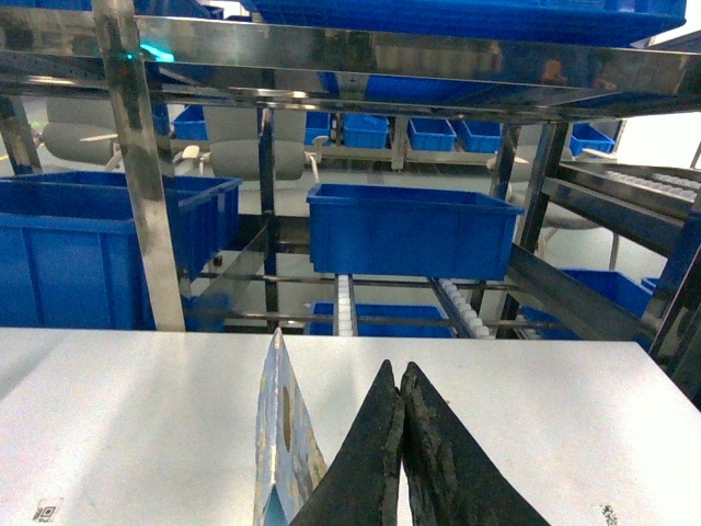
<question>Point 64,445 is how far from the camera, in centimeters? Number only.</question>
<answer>40.2</answer>
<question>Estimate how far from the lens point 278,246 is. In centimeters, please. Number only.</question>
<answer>129.6</answer>
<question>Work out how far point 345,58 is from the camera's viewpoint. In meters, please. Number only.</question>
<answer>0.402</answer>
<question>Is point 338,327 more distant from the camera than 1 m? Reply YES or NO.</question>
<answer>NO</answer>
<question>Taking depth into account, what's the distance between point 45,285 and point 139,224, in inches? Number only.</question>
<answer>9.1</answer>
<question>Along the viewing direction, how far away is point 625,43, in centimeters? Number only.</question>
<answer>44.0</answer>
